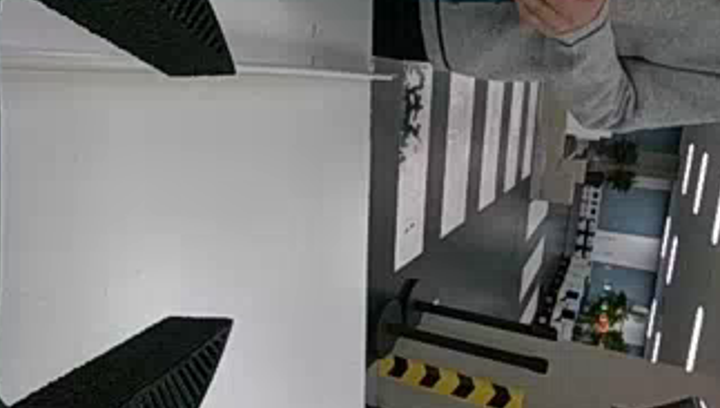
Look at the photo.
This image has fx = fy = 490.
camera range to the surface at column 391, row 284 (meters): 2.74
camera range to the surface at column 404, row 375 (meters): 2.63
camera range to the surface at column 388, row 121 (meters): 2.43
camera range to the surface at column 498, row 371 (meters): 2.63
